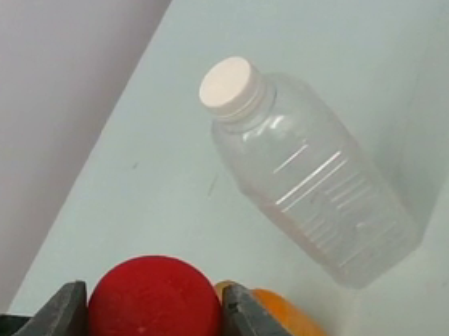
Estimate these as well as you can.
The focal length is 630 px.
Query: If a lid made to fit the large bottle near [293, 159] were put over the white cap near [234, 87], would it be too small?
Result: no
Query: Suppose the robot picks up the red cap near [155, 309], then the white cap near [234, 87]. Which way does its hand move between the picks, right or left?
Result: right
Query: If they were exactly equal in size, which would fill less of the frame: the red cap near [155, 309] or the large bottle near [293, 159]?
Result: the large bottle
Query: Going straight to the large bottle near [293, 159] from the red cap near [155, 309], does the wrist move toward the image's right or left side?
Result: right
Query: Set down on a tray, which would leave less free space on it, the large bottle near [293, 159] or the white cap near [234, 87]?
Result: the large bottle
